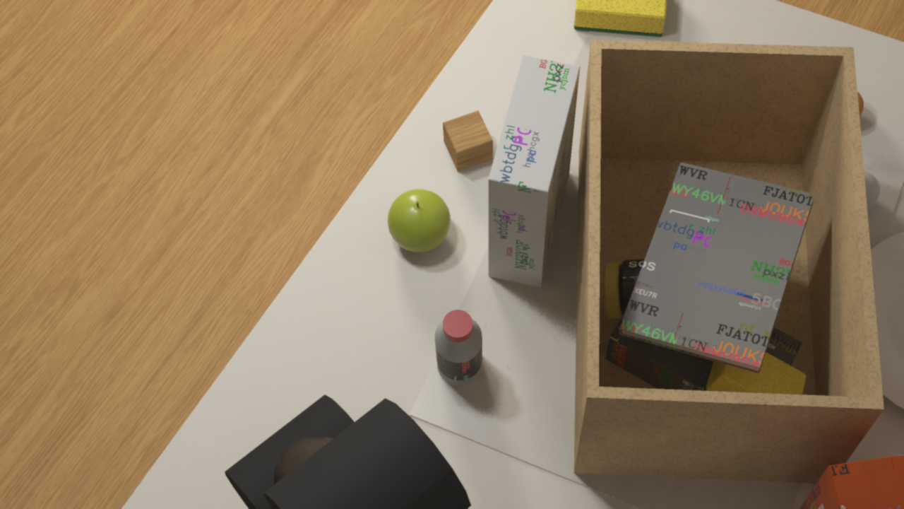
The distance between the camera and the surface at [616, 187] comes out to 5.3 ft.
The distance between the camera and the box at [531, 170] comes out to 4.5 ft.
The estimated depth of the surface at [66, 232] from the camera is 7.9 ft.
